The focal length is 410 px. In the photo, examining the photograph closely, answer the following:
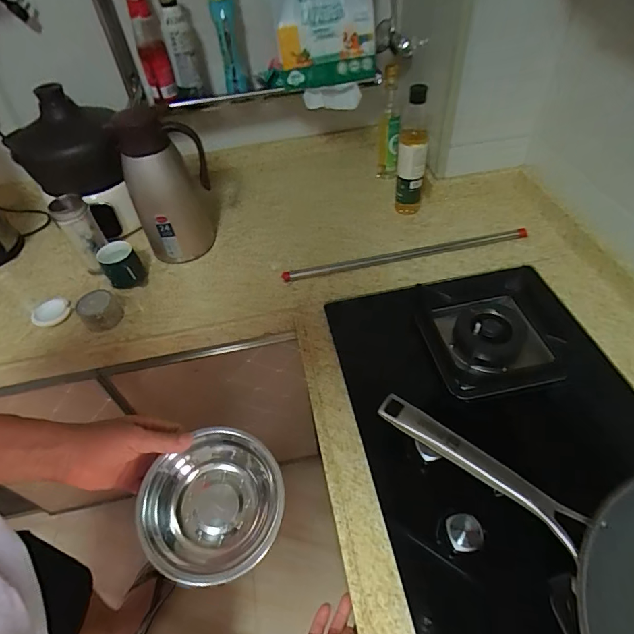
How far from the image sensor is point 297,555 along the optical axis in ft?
3.846

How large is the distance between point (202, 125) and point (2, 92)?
1.457 ft

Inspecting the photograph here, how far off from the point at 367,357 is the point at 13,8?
101.4cm

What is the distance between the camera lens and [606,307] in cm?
73.3

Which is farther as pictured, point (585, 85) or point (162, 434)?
point (585, 85)

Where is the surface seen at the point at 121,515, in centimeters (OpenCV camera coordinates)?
(-62.6, 63.5, 131.8)

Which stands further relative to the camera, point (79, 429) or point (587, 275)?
point (587, 275)

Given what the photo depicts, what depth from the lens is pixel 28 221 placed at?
1.119 meters

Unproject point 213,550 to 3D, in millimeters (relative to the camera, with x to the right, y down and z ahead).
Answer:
(-111, 250, 441)

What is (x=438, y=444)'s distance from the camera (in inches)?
16.32

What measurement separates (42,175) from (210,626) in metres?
1.162

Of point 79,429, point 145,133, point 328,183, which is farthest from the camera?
point 328,183

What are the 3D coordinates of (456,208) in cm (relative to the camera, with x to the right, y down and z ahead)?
(33.3, -25.9, 98.6)

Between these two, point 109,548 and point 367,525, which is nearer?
point 367,525

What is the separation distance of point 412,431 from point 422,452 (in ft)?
0.473

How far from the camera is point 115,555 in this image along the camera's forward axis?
4.100 ft

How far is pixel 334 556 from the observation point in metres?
1.186

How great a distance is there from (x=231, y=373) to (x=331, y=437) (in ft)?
1.301

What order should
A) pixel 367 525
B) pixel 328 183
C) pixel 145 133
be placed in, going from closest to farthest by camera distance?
pixel 367 525, pixel 145 133, pixel 328 183

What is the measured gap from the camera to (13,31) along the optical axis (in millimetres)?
876

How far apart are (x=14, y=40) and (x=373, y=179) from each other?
86.0cm

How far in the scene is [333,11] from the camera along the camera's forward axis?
0.826 metres

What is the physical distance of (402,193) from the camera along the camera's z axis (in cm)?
93.6
